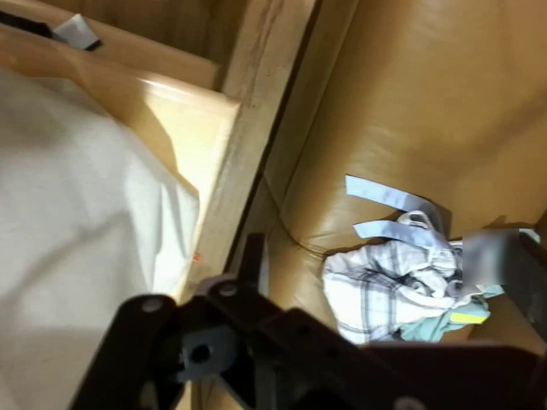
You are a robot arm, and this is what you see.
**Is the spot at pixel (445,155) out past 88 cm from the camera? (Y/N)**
N.

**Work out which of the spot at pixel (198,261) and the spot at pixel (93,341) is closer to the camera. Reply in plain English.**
The spot at pixel (93,341) is nearer.

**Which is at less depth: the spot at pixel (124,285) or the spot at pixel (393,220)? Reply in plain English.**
The spot at pixel (124,285) is nearer the lens.

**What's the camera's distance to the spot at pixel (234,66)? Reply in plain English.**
102.4 cm.

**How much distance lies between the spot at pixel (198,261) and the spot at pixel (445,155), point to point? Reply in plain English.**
77.2 cm or so.

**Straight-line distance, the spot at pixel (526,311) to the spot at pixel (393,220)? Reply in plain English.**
Looks like 58.5 cm.

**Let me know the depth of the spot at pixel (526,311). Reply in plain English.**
13.6 cm.

